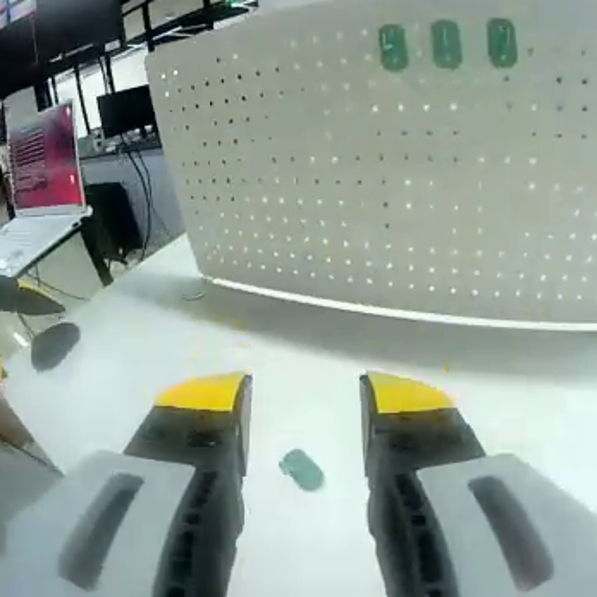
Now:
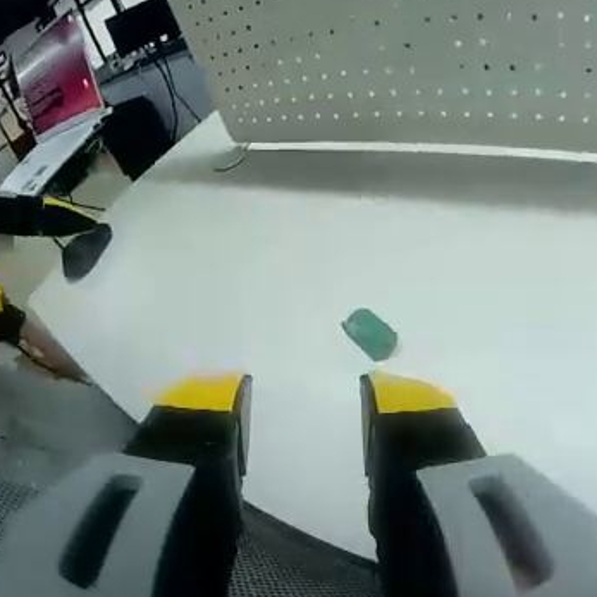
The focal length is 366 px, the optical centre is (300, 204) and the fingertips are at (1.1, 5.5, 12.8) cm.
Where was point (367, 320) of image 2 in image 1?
[300, 460]
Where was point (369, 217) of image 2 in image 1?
[314, 368]
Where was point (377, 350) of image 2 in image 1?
[309, 483]
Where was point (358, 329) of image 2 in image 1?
[292, 466]
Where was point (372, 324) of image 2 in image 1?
[304, 463]
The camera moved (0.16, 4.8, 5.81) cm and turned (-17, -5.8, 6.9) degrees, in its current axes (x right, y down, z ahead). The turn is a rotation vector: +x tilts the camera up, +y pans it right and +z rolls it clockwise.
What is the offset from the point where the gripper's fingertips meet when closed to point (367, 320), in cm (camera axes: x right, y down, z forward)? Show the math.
In image 1: (300, 460)
Lens distortion: too large to triangulate
Depth: about 24.7 cm
Right of the camera: about 4.7 cm
Down from the camera: about 8.3 cm
Offset = (right, down, depth) - fingertips = (4.7, 8.3, 24.7) - (1.1, 5.5, 12.8) = (3.6, 2.8, 11.9) cm
Is that point where the fingertips would close? no
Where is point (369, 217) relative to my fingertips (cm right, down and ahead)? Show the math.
In image 1: (314, 368)
Lens distortion: too large to triangulate
Depth: about 34.8 cm
Right of the camera = (x - centre x) * depth / focal length = (369 - 300) * 34.8 / 366 = 6.6 cm
Down from the camera = (y - centre y) * depth / focal length = (217 - 204) * 34.8 / 366 = 1.2 cm
Offset = (right, down, depth) - fingertips = (6.6, 1.2, 34.8) - (1.1, 5.5, 12.8) = (5.5, -4.3, 22.0) cm
Is that point where the fingertips would close? no
